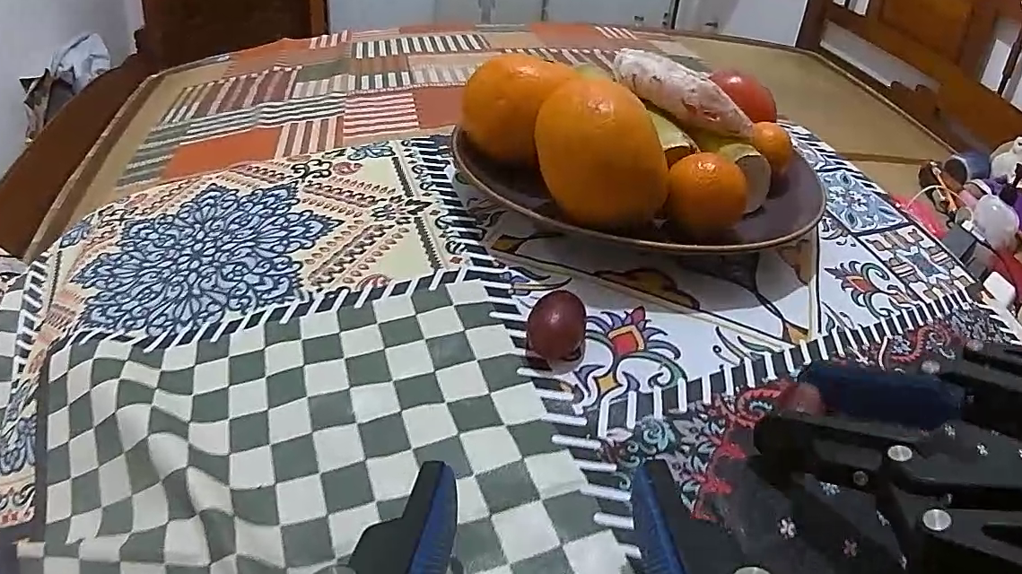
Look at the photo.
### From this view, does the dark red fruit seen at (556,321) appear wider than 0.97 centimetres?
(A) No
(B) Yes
(B)

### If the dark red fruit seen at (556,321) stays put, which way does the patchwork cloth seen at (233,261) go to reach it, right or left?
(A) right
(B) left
(A)

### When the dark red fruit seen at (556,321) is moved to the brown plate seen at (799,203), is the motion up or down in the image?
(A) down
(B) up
(B)

